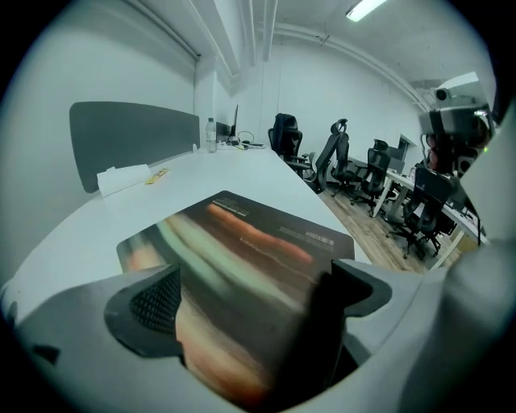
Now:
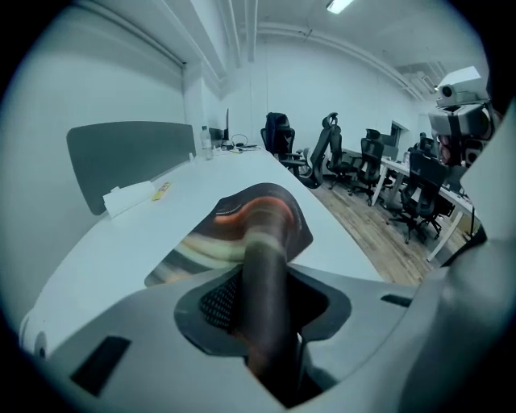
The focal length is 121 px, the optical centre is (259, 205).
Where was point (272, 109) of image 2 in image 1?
[282, 110]
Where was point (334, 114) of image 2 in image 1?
[344, 121]
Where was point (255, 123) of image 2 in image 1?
[263, 122]
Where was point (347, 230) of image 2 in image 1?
hidden
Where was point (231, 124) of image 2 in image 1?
[239, 121]
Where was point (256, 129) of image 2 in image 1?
[264, 129]
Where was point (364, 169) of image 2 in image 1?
[368, 180]
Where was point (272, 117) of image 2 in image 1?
[281, 118]
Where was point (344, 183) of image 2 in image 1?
[347, 192]
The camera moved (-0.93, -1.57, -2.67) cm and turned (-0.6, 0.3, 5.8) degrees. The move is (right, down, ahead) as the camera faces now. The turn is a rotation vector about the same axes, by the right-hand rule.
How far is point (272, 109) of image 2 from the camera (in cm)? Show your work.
Same point in image 1: (282, 110)
Lens distortion: too large to triangulate
Depth ≈ 185.9 cm
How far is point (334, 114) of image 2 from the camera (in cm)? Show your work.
Same point in image 1: (344, 121)
Lens distortion: too large to triangulate
Depth ≈ 96.8 cm
